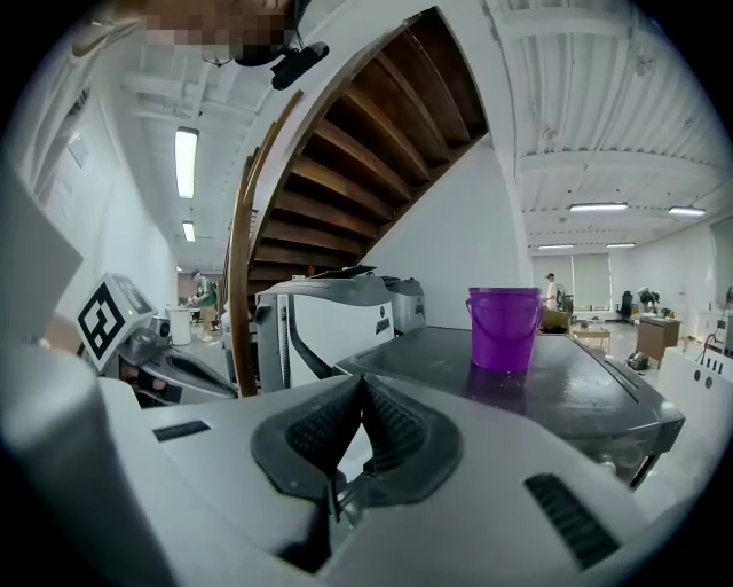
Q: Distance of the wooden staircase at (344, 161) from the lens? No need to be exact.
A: 105 cm
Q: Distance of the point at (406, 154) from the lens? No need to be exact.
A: 115 cm
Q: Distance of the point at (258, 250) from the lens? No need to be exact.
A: 136 cm
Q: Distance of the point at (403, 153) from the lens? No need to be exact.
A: 114 cm
